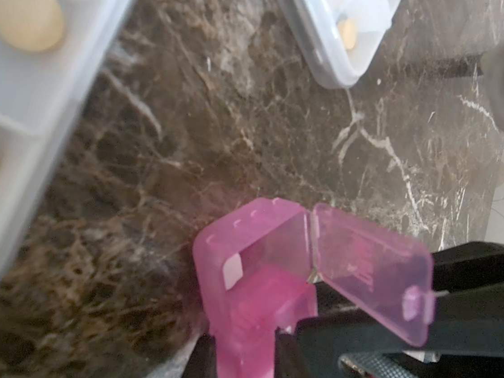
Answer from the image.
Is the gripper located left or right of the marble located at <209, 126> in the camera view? right
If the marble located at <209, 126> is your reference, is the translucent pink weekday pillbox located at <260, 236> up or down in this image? down
